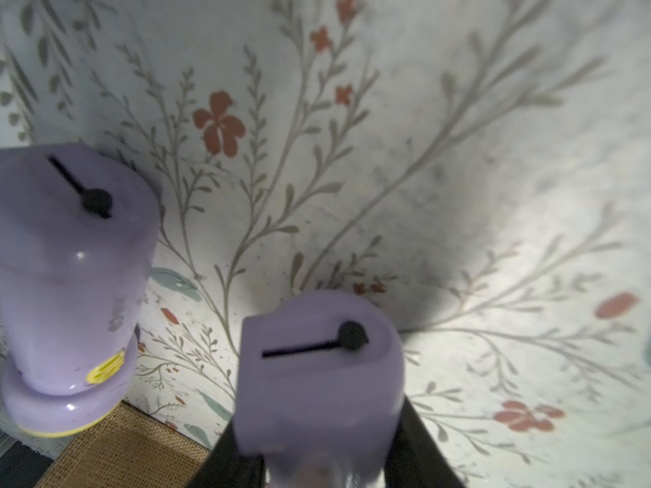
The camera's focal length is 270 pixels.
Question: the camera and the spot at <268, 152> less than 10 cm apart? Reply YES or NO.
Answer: YES

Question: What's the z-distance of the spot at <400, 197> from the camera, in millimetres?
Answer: Depth: 65 mm.

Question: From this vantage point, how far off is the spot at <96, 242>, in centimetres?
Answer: The camera is 6.8 cm from the spot at <96, 242>.

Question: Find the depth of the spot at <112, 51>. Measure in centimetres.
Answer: Approximately 6.8 cm.

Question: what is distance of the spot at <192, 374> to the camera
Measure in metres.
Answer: The camera is 0.152 m from the spot at <192, 374>.

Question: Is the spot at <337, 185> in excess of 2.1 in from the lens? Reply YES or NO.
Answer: YES

